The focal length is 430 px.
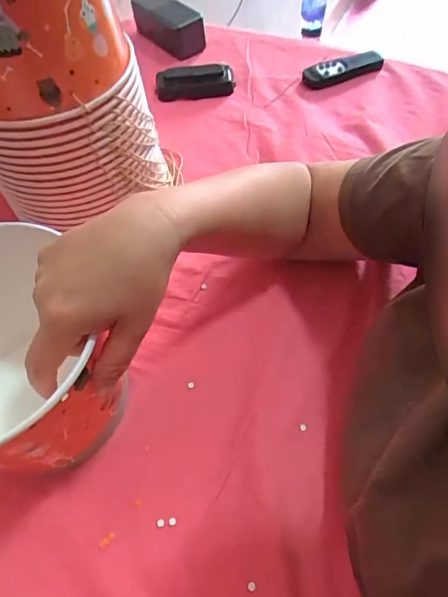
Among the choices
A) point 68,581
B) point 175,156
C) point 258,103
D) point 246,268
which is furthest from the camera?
point 258,103

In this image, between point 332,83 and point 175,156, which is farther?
point 332,83

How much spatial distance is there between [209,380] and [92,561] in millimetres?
158

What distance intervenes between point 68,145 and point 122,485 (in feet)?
0.900

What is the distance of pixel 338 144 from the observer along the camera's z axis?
524 mm

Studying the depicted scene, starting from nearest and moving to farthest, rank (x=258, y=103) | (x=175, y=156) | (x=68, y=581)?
(x=68, y=581)
(x=175, y=156)
(x=258, y=103)

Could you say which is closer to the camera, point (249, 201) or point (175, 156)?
point (249, 201)

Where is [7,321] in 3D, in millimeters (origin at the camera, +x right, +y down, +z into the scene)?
(-184, 20, 362)

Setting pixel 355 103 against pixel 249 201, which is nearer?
pixel 249 201

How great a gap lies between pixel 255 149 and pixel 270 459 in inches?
14.52

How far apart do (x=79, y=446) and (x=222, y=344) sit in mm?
147

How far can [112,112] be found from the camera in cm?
34.7

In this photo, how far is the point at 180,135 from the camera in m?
0.567

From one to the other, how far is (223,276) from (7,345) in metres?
0.208

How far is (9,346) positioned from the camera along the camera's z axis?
1.212ft

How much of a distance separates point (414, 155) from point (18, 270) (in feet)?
1.053

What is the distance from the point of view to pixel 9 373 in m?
0.371

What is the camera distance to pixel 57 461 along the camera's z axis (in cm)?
33.7

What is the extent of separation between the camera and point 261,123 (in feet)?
1.818

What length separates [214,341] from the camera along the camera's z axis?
1.294 ft

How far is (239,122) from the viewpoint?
56.6 cm

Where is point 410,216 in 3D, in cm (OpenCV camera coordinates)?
(14.1, -6.2, 32.2)

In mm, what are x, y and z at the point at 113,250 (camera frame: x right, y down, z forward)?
(-64, -28, 245)
